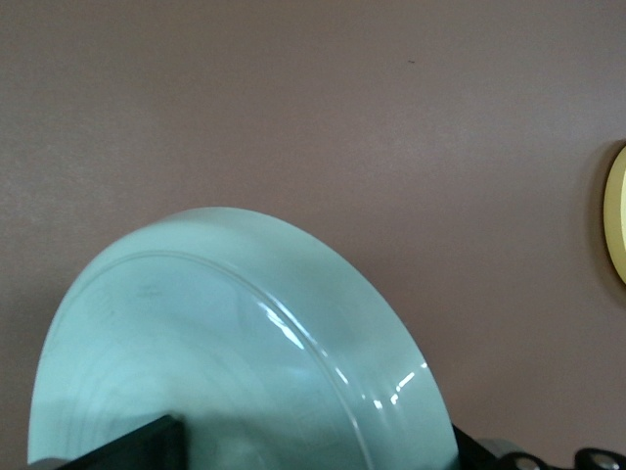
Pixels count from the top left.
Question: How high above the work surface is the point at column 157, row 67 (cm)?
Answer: 0.0 centimeters

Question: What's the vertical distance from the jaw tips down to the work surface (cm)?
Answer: 6.3 centimeters

